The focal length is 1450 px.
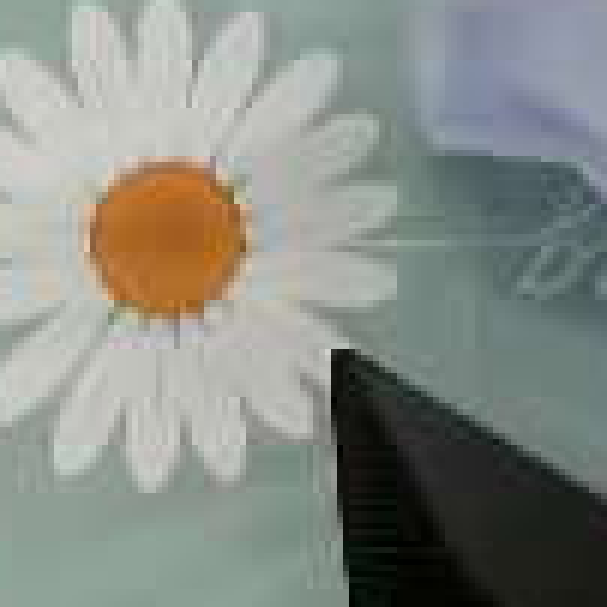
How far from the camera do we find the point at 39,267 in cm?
33.6

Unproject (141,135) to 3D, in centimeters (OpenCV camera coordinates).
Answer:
(-3.8, -4.0, 34.0)

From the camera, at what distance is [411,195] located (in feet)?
1.197

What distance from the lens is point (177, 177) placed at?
344 millimetres

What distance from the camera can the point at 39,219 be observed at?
1.099ft

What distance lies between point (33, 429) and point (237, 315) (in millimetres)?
56

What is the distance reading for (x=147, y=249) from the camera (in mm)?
344

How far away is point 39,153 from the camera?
33.3cm

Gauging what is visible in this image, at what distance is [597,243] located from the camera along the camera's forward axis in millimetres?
384

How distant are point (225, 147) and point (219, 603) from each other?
0.369 ft

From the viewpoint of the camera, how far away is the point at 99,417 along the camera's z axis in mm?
346

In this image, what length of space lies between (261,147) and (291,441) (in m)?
0.073

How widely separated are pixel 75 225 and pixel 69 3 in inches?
2.06

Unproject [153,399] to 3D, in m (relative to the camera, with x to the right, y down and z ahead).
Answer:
(-0.036, 0.023, 0.350)

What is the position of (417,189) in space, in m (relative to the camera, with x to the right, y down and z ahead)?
(0.028, -0.029, 0.365)

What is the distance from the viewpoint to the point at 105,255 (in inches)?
13.44

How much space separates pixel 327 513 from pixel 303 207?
7.7cm

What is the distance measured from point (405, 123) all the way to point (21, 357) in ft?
0.365
